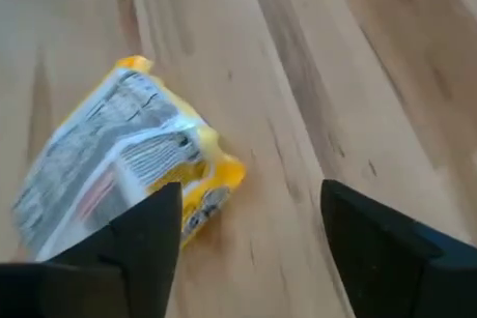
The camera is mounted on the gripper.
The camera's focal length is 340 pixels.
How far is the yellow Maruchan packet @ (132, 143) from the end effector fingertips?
9.5 cm.
